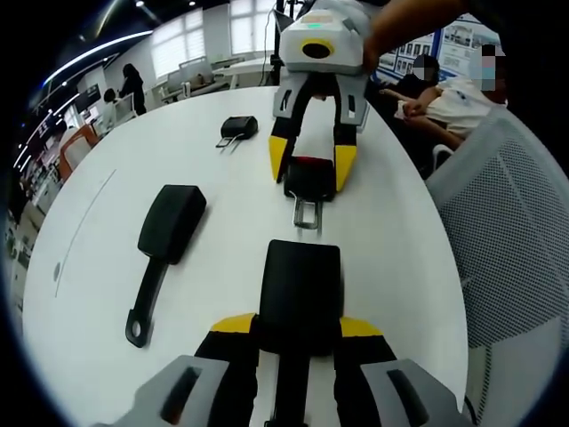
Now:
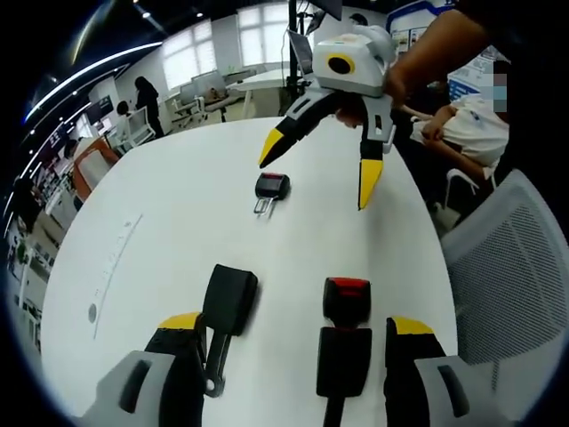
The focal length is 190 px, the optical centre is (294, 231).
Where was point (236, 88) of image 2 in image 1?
[223, 73]
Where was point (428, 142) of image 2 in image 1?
[411, 120]
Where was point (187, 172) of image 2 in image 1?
[161, 131]
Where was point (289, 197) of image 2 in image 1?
[255, 137]
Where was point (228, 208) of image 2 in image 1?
[193, 150]
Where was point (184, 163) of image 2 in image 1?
[161, 126]
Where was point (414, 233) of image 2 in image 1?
[394, 170]
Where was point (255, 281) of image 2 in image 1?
[203, 202]
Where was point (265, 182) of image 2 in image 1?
[231, 122]
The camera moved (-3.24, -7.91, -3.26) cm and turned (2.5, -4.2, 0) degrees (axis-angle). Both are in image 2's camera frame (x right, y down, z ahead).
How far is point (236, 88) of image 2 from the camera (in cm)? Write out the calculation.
In image 1: (223, 73)
Lens distortion: too large to triangulate
Depth by eye ≈ 137.5 cm
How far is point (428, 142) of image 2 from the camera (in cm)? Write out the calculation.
In image 1: (411, 120)
Lens distortion: too large to triangulate
Depth by eye ≈ 66.0 cm
